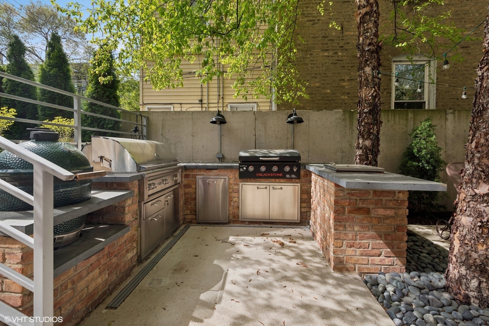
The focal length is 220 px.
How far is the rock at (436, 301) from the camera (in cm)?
144.8
